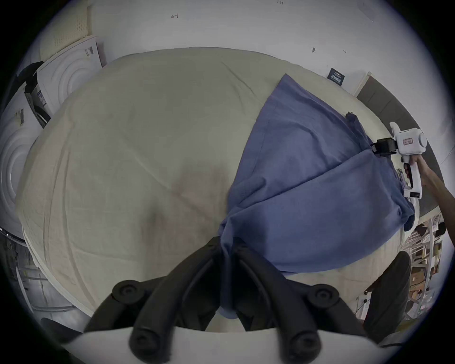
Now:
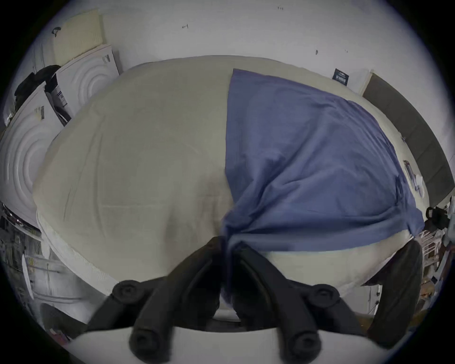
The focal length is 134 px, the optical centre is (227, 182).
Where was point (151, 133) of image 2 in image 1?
[114, 152]
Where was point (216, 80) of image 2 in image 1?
[199, 75]
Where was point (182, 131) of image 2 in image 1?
[149, 151]
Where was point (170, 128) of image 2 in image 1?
[135, 145]
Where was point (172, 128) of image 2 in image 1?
[137, 145]
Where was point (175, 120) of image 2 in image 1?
[142, 133]
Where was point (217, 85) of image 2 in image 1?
[199, 82]
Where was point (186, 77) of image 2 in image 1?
[166, 71]
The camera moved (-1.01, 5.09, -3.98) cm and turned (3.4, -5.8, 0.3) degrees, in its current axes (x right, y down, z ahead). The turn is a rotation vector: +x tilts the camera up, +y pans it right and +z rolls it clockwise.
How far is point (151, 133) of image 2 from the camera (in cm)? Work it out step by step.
Same point in image 1: (114, 152)
Lens distortion: too large to triangulate
Estimated depth ~ 19.4 cm
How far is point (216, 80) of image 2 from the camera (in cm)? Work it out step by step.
Same point in image 1: (199, 75)
Lens distortion: too large to triangulate
Estimated depth ~ 30.2 cm
